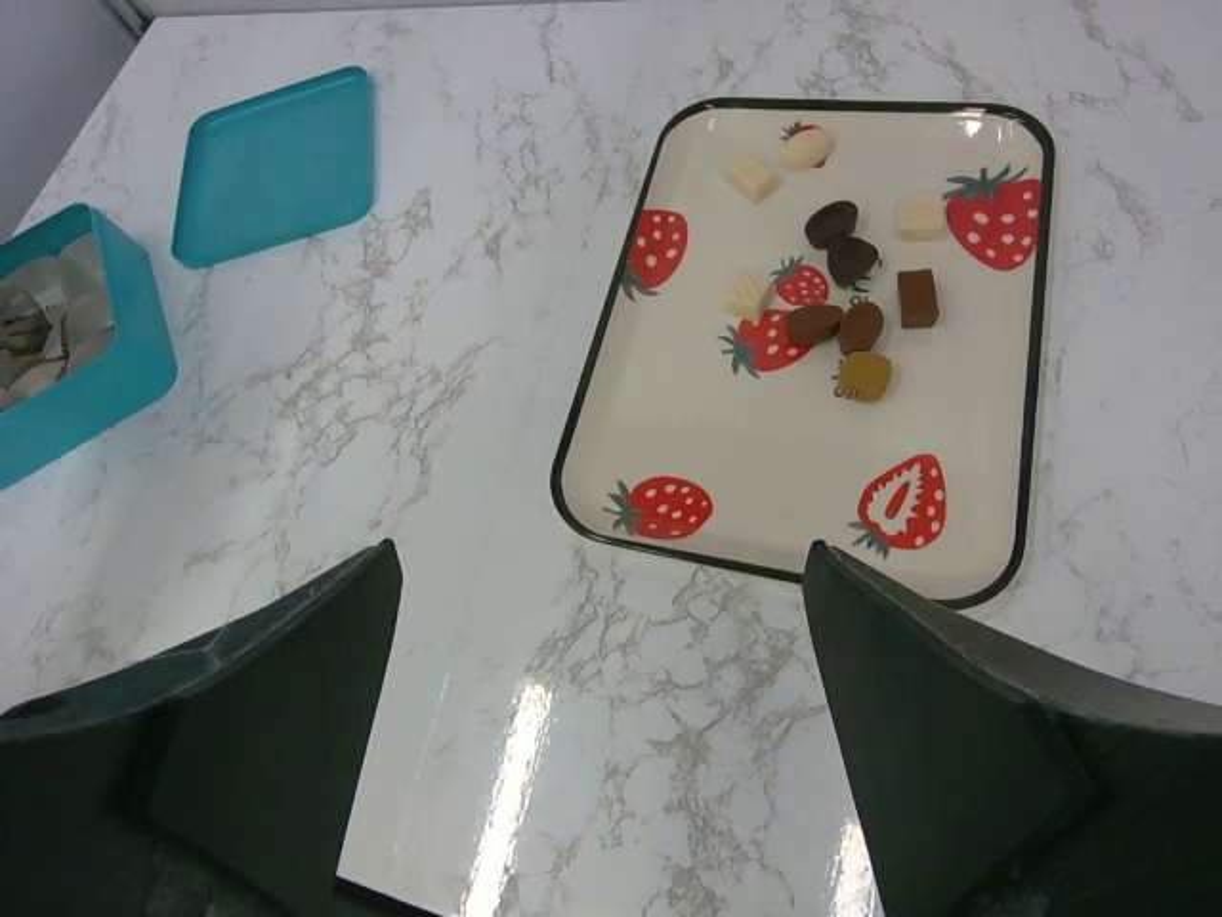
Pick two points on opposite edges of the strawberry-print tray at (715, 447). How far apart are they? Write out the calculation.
Physical size: about 26.7 cm
Opposite edges: (608, 298), (1037, 364)
Size in pixels = sqrt((1037 - 608)^2 + (364 - 298)^2) = 434 px
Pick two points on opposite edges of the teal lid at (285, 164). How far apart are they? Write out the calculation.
Physical size: about 18.8 cm
Opposite edges: (178, 198), (373, 137)
Size in pixels = sqrt((373 - 178)^2 + (198 - 137)^2) = 204 px
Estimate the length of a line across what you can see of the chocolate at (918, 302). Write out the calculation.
Physical size: about 3.7 cm
Opposite edges: (915, 270), (921, 327)
Size in pixels = sqrt((921 - 915)^2 + (327 - 270)^2) = 57 px
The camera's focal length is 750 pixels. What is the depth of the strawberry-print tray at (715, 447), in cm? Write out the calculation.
Depth = focal length * physical size / size in pixels = 750 * 26.7 / 434 = 46.1 cm
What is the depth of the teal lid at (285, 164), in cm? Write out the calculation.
Depth = focal length * physical size / size in pixels = 750 * 18.8 / 204 = 69.1 cm
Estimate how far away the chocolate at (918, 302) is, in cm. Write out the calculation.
Depth = focal length * physical size / size in pixels = 750 * 3.7 / 57 = 48.7 cm
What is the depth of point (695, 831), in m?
0.380
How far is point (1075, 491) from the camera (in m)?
0.405
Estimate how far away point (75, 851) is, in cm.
6.0
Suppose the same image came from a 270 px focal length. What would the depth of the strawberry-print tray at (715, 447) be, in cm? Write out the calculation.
Depth = focal length * physical size / size in pixels = 270 * 26.7 / 434 = 16.6 cm
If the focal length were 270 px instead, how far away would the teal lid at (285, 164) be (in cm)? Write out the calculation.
Depth = focal length * physical size / size in pixels = 270 * 18.8 / 204 = 24.9 cm
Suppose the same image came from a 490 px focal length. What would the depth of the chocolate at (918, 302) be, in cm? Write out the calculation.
Depth = focal length * physical size / size in pixels = 490 * 3.7 / 57 = 31.8 cm
